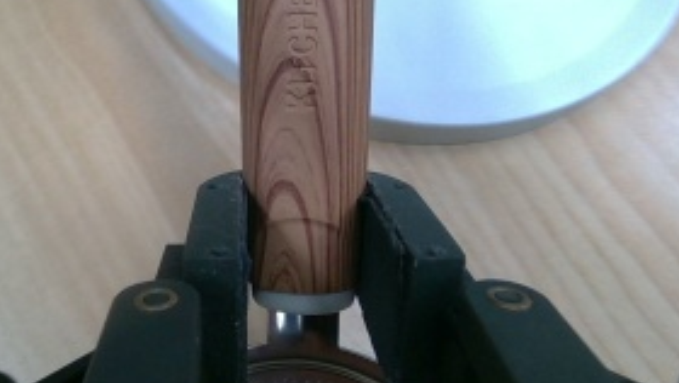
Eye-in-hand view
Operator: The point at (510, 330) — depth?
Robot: I'd estimate 6.7 centimeters.
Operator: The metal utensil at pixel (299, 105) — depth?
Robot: I'd estimate 8.8 centimeters.
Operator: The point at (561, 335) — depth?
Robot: I'd estimate 6.7 centimeters.
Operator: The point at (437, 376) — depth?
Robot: I'd estimate 8.0 centimeters.
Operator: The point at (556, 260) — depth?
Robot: I'd estimate 16.4 centimeters.
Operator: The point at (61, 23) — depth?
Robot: I'd estimate 15.5 centimeters.
